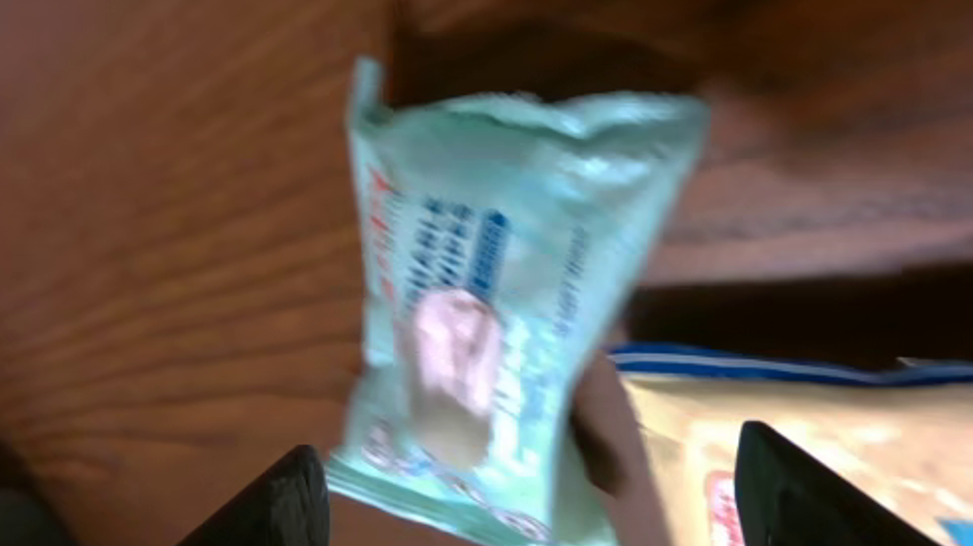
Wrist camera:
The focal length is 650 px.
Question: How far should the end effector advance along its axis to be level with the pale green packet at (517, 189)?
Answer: 47 mm

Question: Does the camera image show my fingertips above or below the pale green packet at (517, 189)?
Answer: below

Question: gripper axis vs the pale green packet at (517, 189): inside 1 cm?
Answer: no

